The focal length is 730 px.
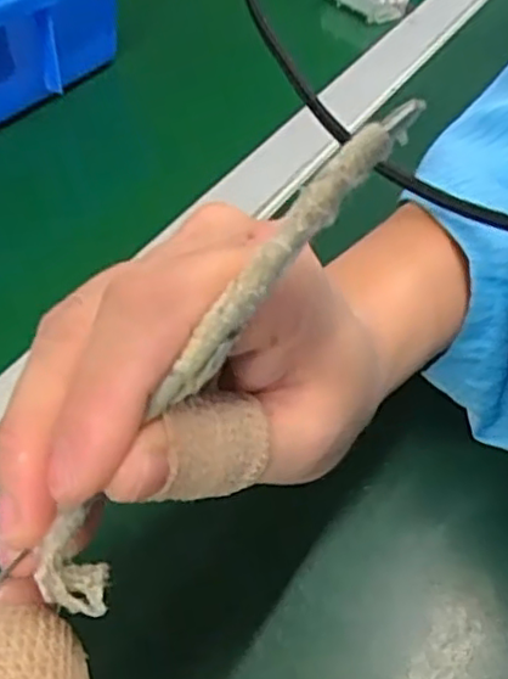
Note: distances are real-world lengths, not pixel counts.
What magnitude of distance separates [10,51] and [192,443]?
14.82 inches

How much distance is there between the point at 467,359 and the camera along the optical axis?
0.282m

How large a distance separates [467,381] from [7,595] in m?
0.199

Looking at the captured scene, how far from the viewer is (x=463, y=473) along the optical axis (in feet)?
0.982

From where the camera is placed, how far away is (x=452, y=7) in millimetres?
650

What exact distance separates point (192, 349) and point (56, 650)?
6.6cm

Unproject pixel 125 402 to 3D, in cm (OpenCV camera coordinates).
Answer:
(-2.3, 1.3, 13.4)

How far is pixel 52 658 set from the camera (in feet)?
0.445

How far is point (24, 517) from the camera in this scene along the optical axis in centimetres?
14.0

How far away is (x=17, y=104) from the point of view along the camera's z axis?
19.43 inches

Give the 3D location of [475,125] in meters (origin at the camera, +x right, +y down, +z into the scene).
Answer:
(0.093, -0.083, 0.331)

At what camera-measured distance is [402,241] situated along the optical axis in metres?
0.288

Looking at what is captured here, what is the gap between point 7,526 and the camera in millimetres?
140

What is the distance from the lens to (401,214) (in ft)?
0.998

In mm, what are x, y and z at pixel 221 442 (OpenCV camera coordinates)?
(-7, 23, 154)
